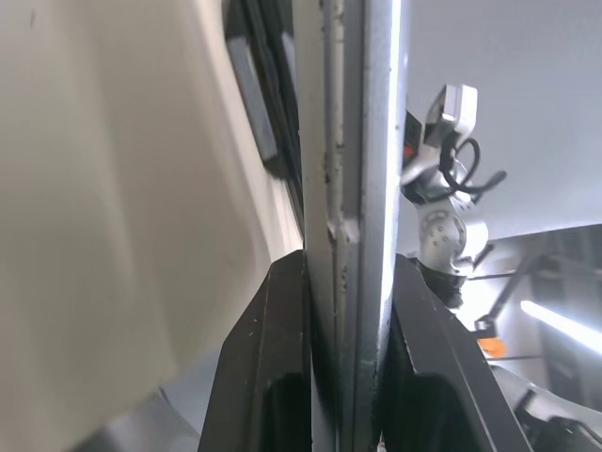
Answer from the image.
The point at x=274, y=39 lies at roughly 329 millimetres from the camera.
The scene depth at the point at x=284, y=208 is 361 millimetres.
From the lens, the point at x=411, y=184 is about 348 millimetres away.
Between the point at x=289, y=71 and the point at x=324, y=361, the one that lies farther from the camera is the point at x=289, y=71.
Seen from the camera, the point at x=474, y=221 lies at a depth of 363 millimetres.
Along the camera's viewing axis, the point at x=324, y=379 is 69 millimetres out.
The 3D distance between the point at x=324, y=361 and the point at x=411, y=184 comes to 305 millimetres.
